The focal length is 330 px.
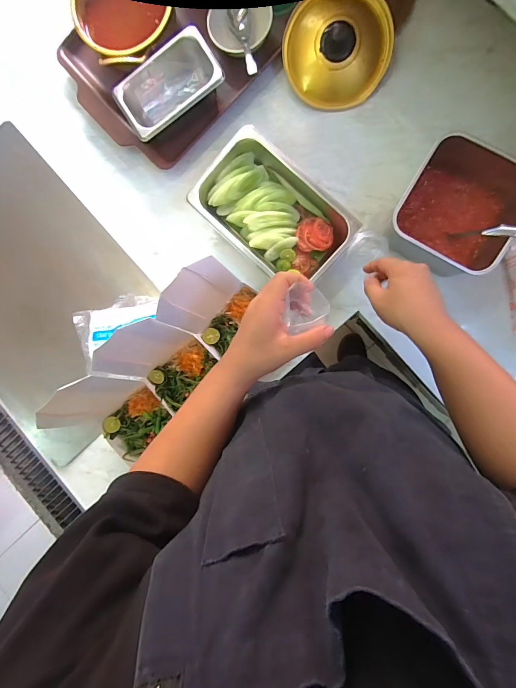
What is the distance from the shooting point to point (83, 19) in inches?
22.13

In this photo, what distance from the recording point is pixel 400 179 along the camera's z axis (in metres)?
0.550

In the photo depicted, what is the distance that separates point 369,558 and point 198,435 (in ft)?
0.706

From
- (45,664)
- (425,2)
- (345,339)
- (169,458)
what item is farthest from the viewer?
(345,339)

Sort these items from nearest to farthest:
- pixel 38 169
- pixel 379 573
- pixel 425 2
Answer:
pixel 379 573 → pixel 425 2 → pixel 38 169

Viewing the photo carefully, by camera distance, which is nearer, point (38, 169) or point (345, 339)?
point (38, 169)

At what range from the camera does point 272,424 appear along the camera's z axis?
317mm

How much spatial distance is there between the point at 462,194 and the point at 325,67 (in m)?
0.306

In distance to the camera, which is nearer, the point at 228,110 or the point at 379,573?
the point at 379,573

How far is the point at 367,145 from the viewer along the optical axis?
575 mm

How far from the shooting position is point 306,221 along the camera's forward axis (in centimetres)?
57.5

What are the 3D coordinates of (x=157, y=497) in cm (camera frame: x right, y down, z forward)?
(-10.1, 15.4, 33.6)

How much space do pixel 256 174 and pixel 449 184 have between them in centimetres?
30.7

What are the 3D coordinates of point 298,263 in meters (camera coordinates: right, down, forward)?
(0.072, -0.141, 0.589)

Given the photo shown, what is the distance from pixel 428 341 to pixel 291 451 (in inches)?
8.34

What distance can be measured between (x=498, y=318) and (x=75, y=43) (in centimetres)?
90.2

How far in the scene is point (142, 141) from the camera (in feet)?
1.863

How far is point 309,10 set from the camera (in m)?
0.529

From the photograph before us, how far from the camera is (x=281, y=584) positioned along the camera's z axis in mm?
188

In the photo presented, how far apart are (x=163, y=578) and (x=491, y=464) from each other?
32.0cm

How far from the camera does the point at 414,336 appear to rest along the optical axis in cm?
38.5

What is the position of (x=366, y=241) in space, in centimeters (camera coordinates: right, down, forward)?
(16.5, -15.7, 51.1)
